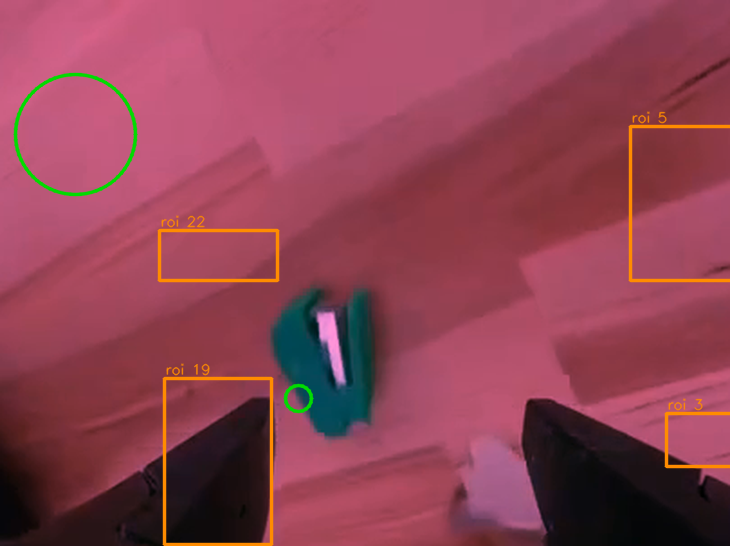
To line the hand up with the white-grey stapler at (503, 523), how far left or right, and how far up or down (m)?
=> right by 0.039 and down by 0.062
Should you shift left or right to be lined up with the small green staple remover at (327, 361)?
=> left
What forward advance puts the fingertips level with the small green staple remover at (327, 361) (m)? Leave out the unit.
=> 0.044
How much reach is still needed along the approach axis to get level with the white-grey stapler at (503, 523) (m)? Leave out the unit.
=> 0.052
